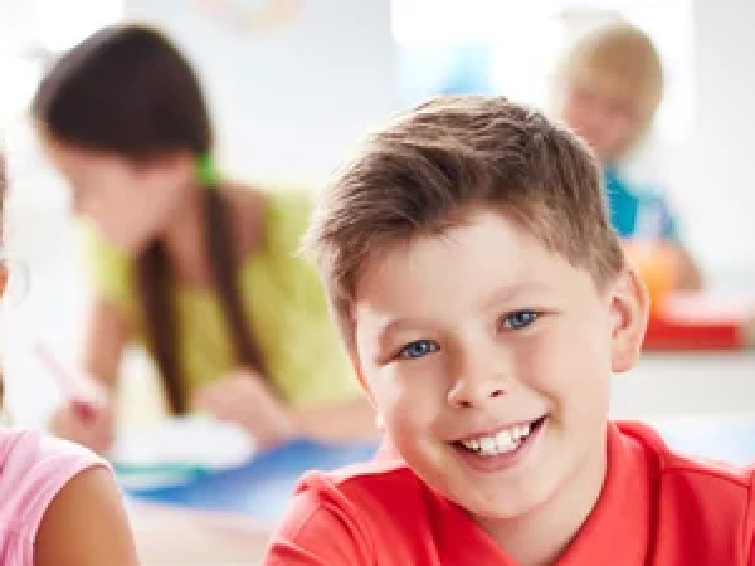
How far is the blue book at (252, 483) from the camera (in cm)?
201.0
